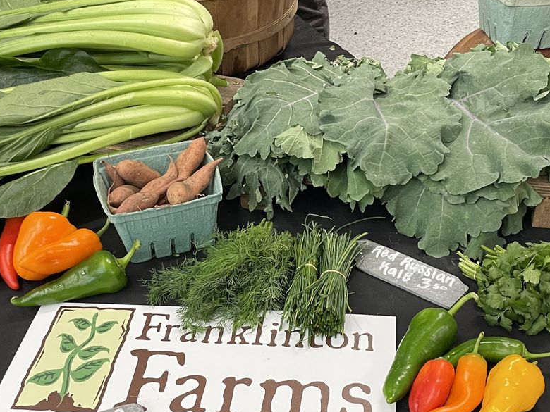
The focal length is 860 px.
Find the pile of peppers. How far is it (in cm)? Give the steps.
Location: (462, 377)
Edge pixels: (395, 355), (537, 398)
Size in pixels = sqrt((537 - 395)^2 + (398 - 355)^2) = 148 px
Real size ≈ 14.3 cm
Depth = focal length * real size / size in pixels = 860 * 14.3 / 148 = 83.1 cm
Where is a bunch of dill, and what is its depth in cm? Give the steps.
Location: (229, 278)
Edge pixels: (149, 303), (292, 253)
Size in pixels = sqrt((292 - 149)^2 + (303 - 253)^2) = 151 px
Real size ≈ 16.3 cm
Depth = focal length * real size / size in pixels = 860 * 16.3 / 151 = 92.8 cm
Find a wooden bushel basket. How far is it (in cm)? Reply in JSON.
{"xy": [233, 7], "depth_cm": 122.8}
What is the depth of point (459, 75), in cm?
104.3
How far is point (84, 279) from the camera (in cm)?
92.8
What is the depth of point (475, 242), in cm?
98.7
